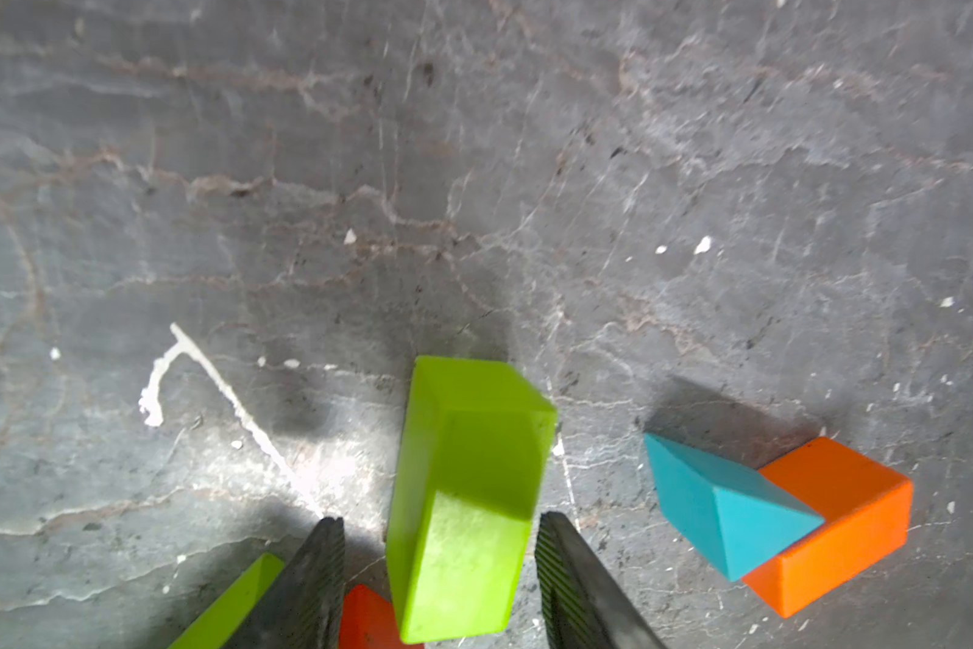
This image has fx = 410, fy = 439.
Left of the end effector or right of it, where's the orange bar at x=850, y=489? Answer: I'm going with right.
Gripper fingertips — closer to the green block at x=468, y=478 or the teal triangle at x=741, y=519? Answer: the green block
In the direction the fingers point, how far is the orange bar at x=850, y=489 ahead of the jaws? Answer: Still 4.0 cm.
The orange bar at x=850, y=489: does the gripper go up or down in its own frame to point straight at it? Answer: Go down.
